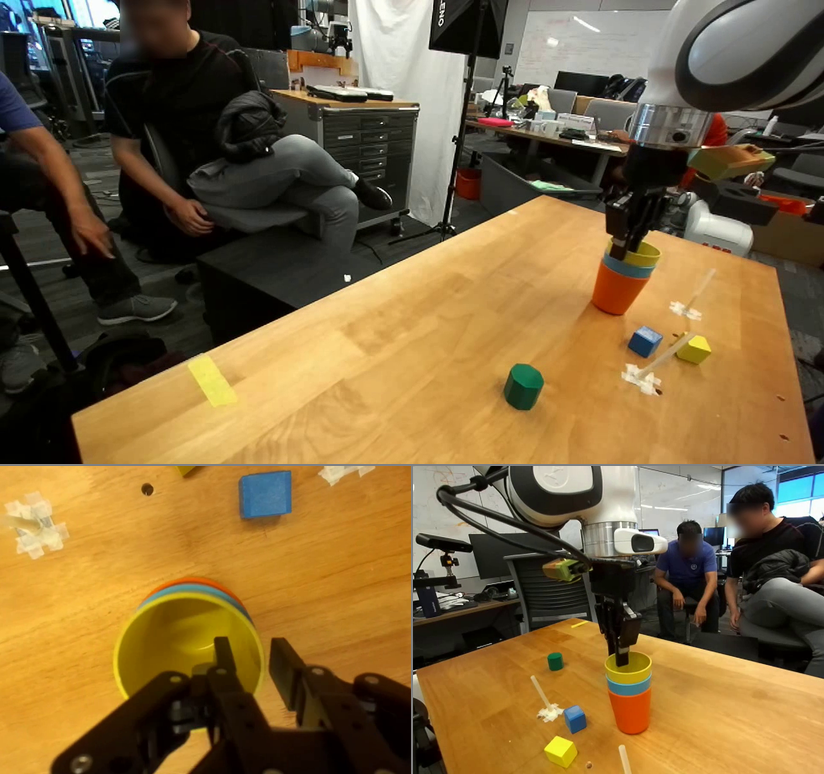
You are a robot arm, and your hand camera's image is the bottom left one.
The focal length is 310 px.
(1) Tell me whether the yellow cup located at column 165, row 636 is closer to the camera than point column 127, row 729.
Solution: no
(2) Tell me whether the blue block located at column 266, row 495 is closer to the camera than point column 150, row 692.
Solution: no
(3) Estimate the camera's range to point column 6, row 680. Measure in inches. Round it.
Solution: Approximately 12 in.
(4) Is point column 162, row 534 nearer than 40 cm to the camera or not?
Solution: yes
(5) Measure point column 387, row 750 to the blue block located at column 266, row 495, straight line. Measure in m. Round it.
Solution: My estimate is 0.19 m.
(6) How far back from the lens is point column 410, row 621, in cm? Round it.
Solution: 29 cm or so.
